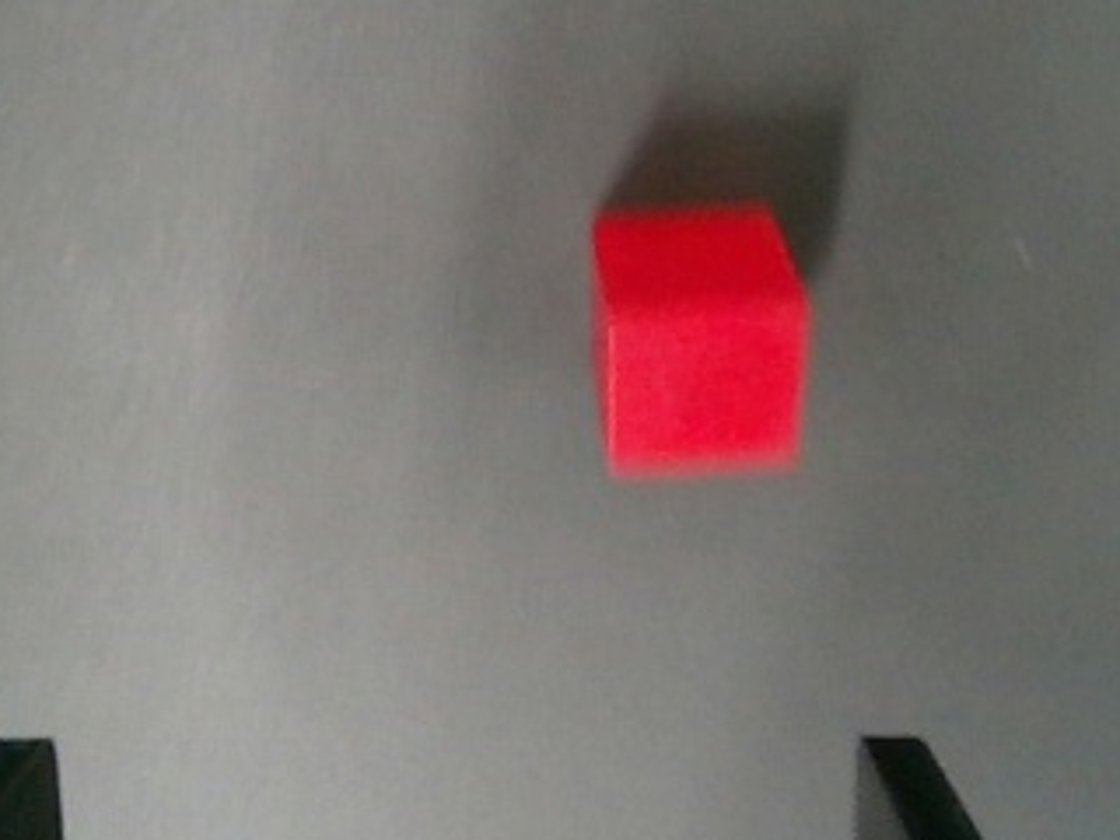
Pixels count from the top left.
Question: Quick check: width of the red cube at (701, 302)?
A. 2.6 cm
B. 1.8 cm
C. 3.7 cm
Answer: C

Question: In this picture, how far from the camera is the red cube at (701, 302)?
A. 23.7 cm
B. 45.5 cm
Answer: A

